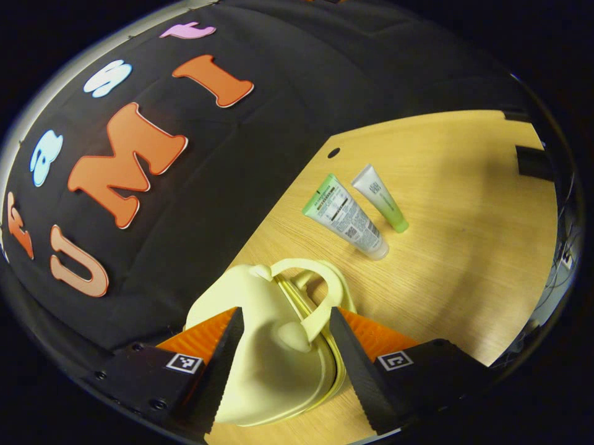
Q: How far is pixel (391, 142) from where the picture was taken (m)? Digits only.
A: 0.462
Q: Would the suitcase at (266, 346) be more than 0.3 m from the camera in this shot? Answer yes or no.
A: No
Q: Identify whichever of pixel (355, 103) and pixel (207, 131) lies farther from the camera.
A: pixel (355, 103)
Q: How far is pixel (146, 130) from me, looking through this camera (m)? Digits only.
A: 0.440
